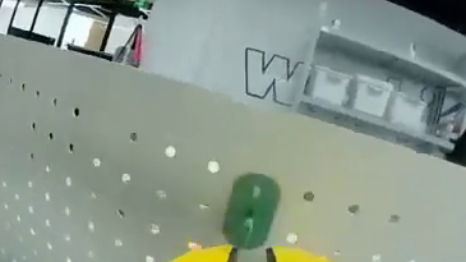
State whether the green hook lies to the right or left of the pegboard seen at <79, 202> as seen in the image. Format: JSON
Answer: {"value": "right"}
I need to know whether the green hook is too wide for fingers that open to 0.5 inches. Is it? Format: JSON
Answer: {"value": true}
